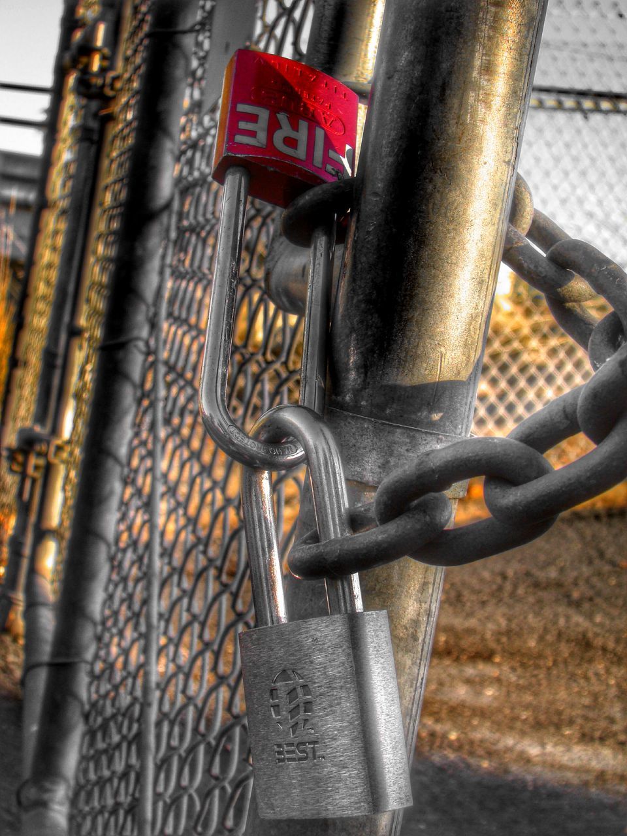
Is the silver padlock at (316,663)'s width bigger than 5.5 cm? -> No
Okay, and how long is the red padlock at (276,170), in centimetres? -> About 11.5 cm
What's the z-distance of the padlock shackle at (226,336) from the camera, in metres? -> About 0.341 m
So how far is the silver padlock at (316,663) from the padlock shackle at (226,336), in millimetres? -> About 89 mm
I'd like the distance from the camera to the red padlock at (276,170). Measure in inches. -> About 14.2 in
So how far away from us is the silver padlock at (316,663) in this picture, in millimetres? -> About 323 mm
